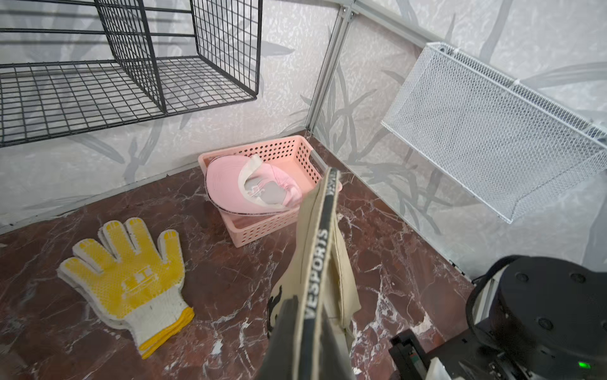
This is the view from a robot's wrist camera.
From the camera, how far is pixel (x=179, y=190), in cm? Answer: 50.8
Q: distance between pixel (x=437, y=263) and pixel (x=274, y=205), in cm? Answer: 47.4
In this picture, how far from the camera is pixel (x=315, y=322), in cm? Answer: 6.1
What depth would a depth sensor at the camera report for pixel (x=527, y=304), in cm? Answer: 13.6
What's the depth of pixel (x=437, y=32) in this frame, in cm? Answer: 50.3
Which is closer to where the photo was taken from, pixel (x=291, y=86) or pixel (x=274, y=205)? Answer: pixel (x=274, y=205)
